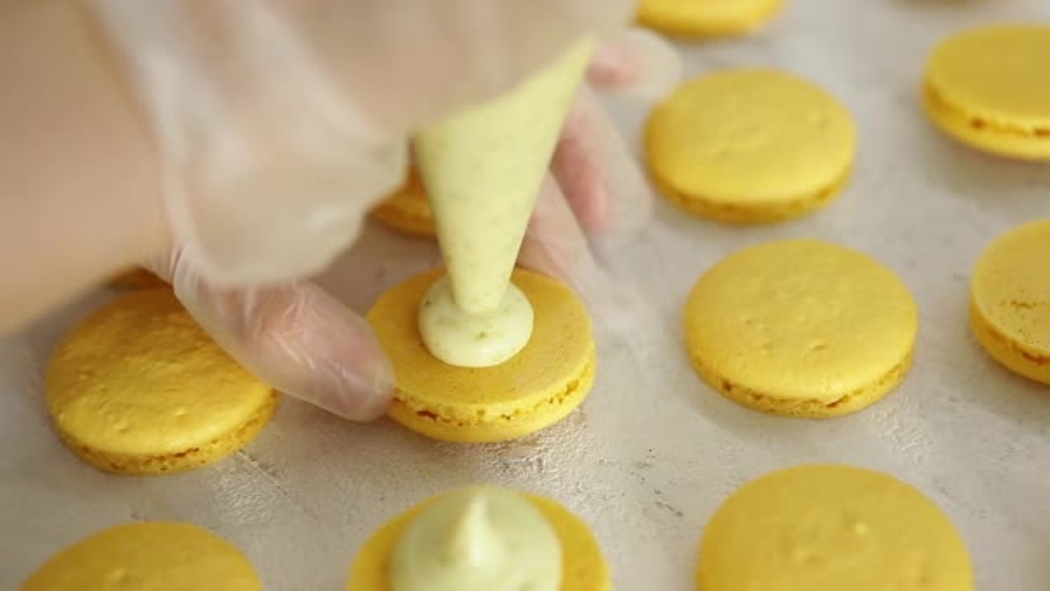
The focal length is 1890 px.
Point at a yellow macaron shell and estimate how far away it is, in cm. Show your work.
Position in the image: (151, 389)
Opposite edges: (50, 363), (268, 419)
Size in the image = √((268 - 50)² + (419 - 363)²) = 225 px
Physical size ≈ 4.5 cm
Distance from the camera = focal length × physical size / size in the image = 1890 × 4.5 / 225 = 37.8 cm
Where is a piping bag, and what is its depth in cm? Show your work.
Position in the image: (494, 178)
Opposite edges: (432, 351), (588, 37)
Size in the image = √((588 - 432)² + (351 - 37)²) = 351 px
Physical size ≈ 6.1 cm
Distance from the camera = focal length × physical size / size in the image = 1890 × 6.1 / 351 = 32.8 cm
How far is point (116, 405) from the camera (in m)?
0.371
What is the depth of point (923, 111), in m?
0.450
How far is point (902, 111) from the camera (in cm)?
45.1
